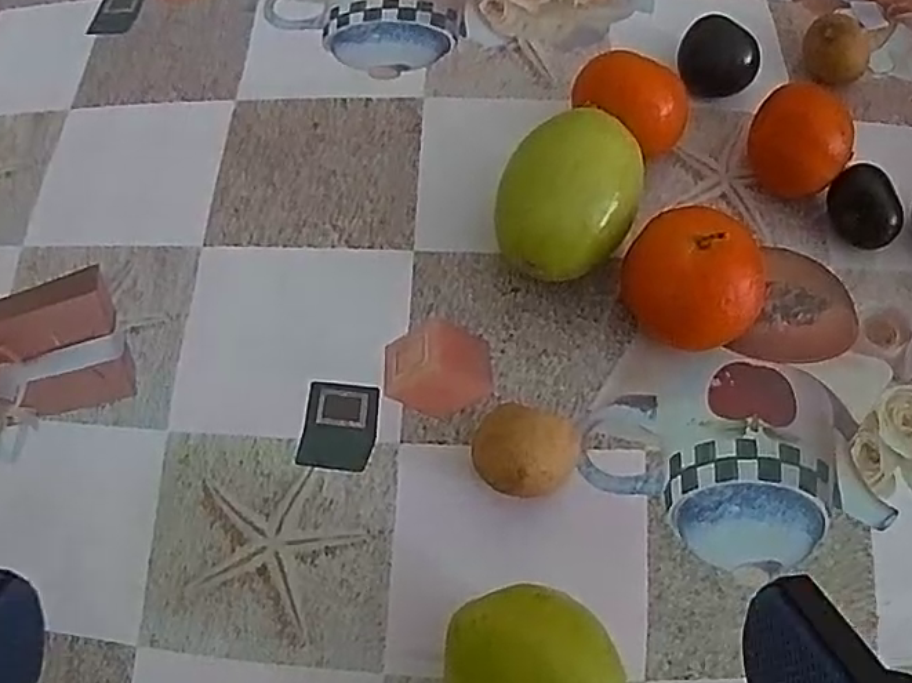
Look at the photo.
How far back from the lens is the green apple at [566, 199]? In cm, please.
21.9 cm.
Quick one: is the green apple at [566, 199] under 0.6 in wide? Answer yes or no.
No.
